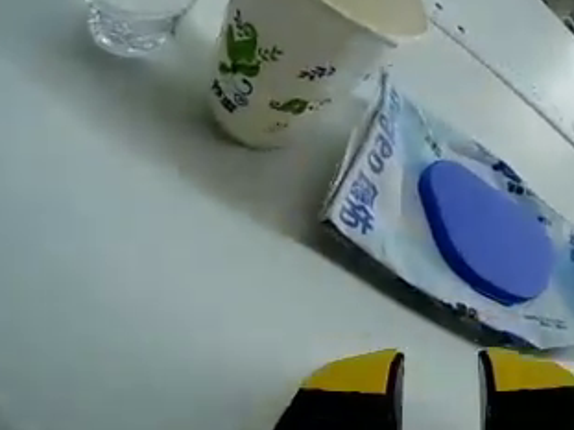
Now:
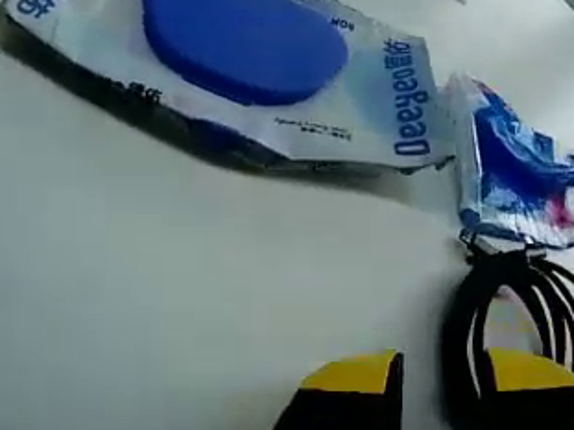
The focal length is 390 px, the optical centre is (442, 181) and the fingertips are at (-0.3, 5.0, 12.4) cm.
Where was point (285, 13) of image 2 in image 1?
[516, 219]
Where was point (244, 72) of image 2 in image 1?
[509, 282]
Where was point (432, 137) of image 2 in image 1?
out of view
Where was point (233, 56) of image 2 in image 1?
[500, 268]
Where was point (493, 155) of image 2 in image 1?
out of view
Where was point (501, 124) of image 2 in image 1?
out of view
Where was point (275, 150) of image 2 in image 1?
[533, 344]
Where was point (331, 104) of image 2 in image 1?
[549, 298]
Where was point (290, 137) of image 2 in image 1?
[537, 332]
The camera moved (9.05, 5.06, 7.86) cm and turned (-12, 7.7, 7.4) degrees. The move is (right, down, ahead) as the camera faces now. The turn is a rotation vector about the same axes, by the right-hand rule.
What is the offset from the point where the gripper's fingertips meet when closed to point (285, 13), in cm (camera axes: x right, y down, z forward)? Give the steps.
In image 1: (516, 219)
Lens distortion: too large to triangulate
Depth ≈ 16.8 cm
Right of the camera ≈ -7.7 cm
Down from the camera ≈ -8.2 cm
Offset = (right, down, depth) - fingertips = (-7.7, -8.2, 16.8) - (-0.3, 5.0, 12.4) = (-7.4, -13.2, 4.4) cm
Between the fingers? no
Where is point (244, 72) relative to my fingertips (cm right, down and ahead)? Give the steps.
In image 1: (509, 282)
Lens distortion: too large to triangulate
Depth ≈ 13.6 cm
Right of the camera ≈ -7.8 cm
Down from the camera ≈ -4.3 cm
Offset = (right, down, depth) - fingertips = (-7.8, -4.3, 13.6) - (-0.3, 5.0, 12.4) = (-7.5, -9.3, 1.2) cm
Between the fingers? no
